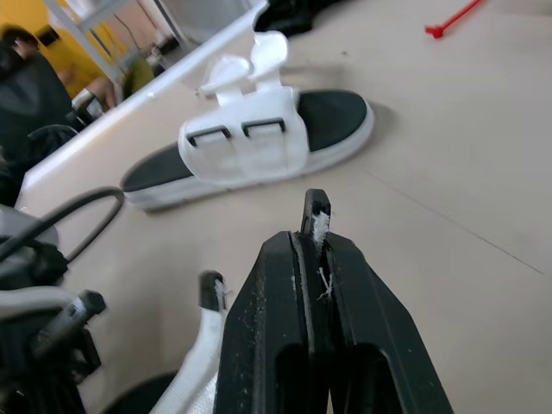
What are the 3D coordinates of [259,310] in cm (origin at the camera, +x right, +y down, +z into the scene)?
(-0.3, 1.9, 6.2)

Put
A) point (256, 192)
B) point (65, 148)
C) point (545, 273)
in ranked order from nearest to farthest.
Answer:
point (545, 273) < point (256, 192) < point (65, 148)

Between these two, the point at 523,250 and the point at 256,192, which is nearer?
the point at 523,250

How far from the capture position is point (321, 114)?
0.954ft

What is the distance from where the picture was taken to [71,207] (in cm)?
17.0

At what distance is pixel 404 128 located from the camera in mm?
264

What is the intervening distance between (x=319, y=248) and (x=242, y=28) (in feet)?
2.436

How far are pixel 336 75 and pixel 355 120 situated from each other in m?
0.127

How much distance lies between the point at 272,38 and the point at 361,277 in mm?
347

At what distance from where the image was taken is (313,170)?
0.277 m

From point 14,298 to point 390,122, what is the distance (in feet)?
0.906

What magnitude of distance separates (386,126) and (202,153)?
0.154 metres

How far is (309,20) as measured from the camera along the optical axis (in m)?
0.512

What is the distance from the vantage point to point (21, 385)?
0.532 ft

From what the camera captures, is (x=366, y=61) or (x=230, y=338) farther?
(x=366, y=61)

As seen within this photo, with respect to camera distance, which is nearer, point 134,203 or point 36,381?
point 36,381

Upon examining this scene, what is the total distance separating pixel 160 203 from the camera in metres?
0.335

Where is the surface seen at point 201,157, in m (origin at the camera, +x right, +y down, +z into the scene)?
(-0.064, -0.043, 0.286)

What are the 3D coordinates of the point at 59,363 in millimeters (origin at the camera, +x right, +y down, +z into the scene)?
(-115, 83, 177)

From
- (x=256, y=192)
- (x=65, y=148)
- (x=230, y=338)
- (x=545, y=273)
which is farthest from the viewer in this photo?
(x=65, y=148)

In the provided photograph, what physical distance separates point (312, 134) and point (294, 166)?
0.030 metres

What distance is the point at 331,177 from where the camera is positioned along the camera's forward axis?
262 millimetres

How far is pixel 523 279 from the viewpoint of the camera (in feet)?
0.510
